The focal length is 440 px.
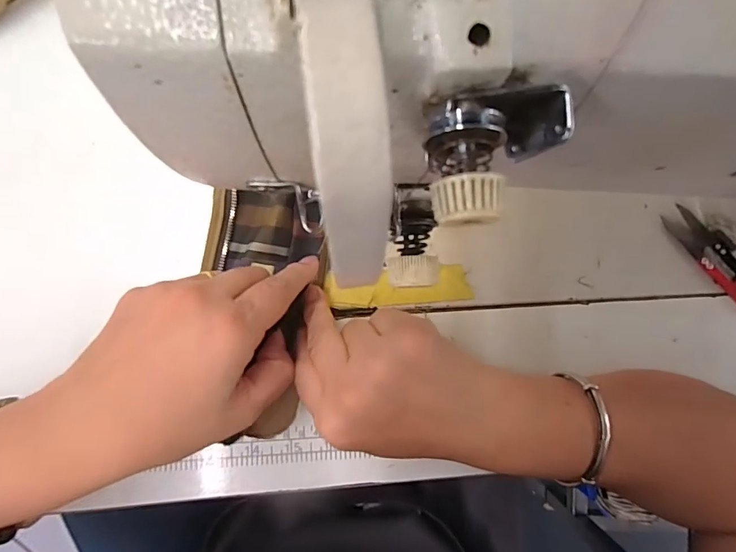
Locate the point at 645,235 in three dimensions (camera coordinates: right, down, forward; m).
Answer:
(0.197, -0.028, 0.303)

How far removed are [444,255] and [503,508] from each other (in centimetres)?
30.4

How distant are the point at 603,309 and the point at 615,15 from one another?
0.26 metres

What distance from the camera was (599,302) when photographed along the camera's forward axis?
0.992 feet

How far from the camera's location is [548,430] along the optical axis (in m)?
0.23

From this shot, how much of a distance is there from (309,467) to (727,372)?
0.30 metres

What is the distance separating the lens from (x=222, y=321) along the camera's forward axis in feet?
0.69

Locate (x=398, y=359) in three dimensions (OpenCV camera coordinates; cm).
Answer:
(1.5, 4.1, 21.6)

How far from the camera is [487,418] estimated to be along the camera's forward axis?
0.764 feet

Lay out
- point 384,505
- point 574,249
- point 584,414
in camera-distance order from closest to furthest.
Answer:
point 584,414, point 574,249, point 384,505

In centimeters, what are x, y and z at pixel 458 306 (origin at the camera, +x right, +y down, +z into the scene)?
(6.2, 2.1, 29.9)

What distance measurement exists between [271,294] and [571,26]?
0.19m

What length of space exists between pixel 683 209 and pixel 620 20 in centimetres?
28.6

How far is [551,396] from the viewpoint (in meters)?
0.24

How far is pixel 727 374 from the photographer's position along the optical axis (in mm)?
301

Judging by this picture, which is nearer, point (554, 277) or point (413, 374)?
point (413, 374)

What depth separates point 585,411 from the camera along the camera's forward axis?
0.23 m

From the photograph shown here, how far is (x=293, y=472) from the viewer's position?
289 millimetres

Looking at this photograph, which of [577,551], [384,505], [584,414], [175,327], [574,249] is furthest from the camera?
[577,551]

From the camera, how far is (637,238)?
0.990ft

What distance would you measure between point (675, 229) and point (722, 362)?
0.10 m

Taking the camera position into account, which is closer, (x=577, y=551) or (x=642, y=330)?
(x=642, y=330)

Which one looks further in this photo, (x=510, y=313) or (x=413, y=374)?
(x=510, y=313)
